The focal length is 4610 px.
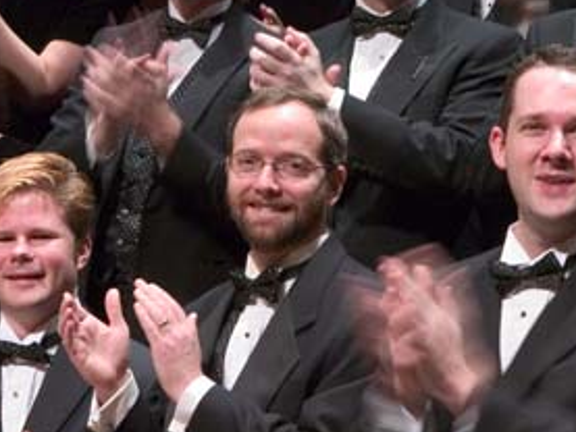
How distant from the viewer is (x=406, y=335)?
604 centimetres

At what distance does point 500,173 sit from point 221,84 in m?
0.90

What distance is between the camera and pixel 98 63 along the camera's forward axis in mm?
8036

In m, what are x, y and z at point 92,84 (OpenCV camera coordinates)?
(-0.34, -0.23, 8.04)

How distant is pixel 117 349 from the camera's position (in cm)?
693

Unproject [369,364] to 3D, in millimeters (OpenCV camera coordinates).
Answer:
(118, 217, 6743)

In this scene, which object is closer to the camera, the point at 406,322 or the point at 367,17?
the point at 406,322

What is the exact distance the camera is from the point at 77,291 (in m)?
8.16

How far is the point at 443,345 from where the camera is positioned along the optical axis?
20.0 ft

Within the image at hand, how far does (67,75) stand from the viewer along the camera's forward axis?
31.0ft

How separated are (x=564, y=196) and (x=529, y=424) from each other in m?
0.52

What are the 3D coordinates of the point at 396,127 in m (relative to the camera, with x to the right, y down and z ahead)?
(0.18, -0.15, 7.59)

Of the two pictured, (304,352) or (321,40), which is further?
(321,40)

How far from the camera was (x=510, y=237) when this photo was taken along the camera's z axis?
6630 millimetres

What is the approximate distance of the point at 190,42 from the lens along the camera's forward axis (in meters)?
8.53

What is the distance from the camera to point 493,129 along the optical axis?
695 centimetres

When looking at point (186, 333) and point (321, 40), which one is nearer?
point (186, 333)

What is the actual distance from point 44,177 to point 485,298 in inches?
52.7

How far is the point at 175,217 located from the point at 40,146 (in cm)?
72

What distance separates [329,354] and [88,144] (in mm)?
1721

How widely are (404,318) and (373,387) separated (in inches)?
11.8
